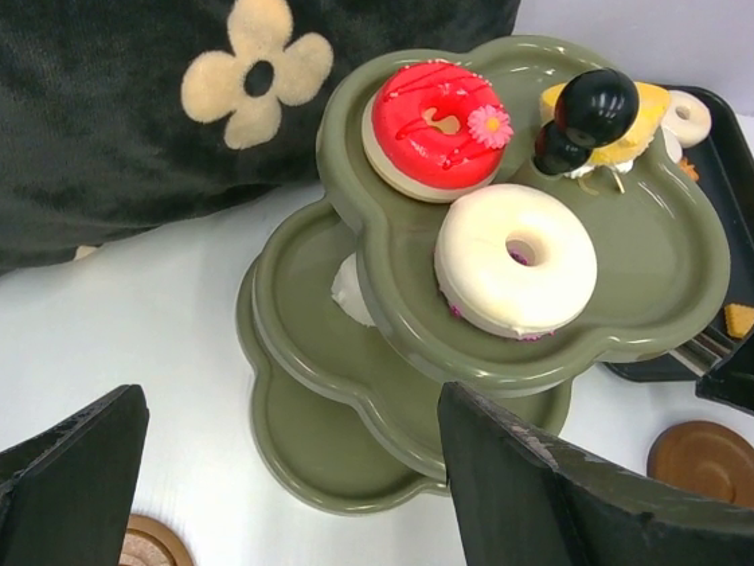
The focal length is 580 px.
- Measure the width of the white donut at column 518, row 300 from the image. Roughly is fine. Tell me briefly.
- Maybe 67 mm.
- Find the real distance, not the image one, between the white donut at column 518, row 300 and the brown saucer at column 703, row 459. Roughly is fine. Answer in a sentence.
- The distance is about 392 mm.
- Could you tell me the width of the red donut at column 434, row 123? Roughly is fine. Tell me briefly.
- Just about 63 mm.
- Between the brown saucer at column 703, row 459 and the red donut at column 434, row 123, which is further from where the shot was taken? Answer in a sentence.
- The farther one is the brown saucer.
